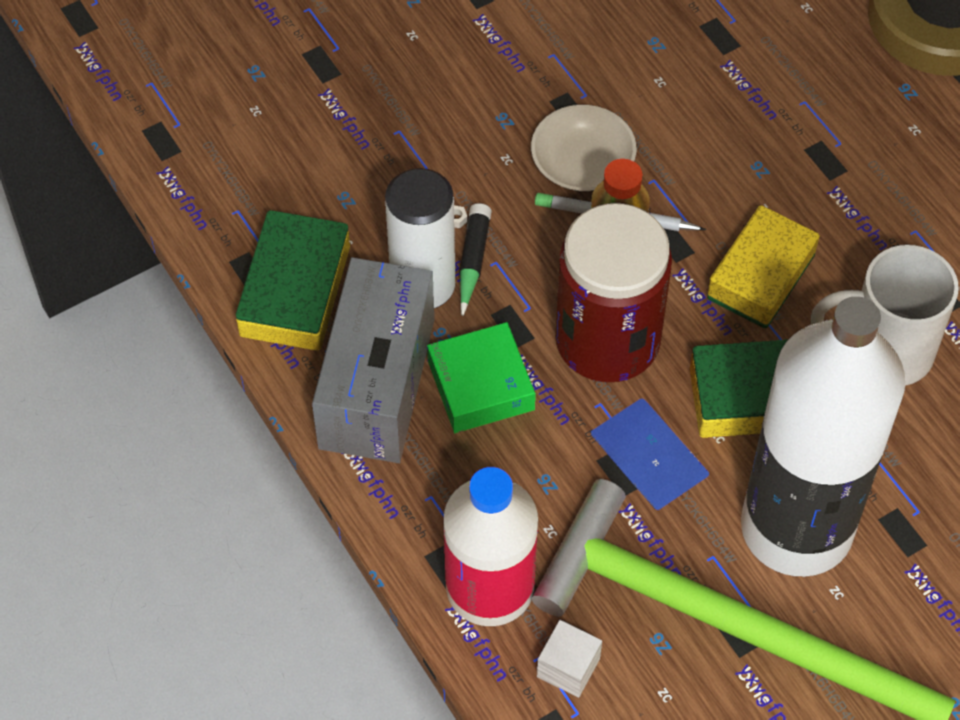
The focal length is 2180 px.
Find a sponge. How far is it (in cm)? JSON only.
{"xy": [762, 267], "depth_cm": 177.4}
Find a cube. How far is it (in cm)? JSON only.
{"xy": [569, 658], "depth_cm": 160.0}
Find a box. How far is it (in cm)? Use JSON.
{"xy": [374, 360], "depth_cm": 168.0}
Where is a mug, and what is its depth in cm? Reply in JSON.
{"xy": [908, 296], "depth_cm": 176.2}
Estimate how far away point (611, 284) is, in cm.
163.7
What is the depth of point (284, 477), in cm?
260.8
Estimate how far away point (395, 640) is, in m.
2.50
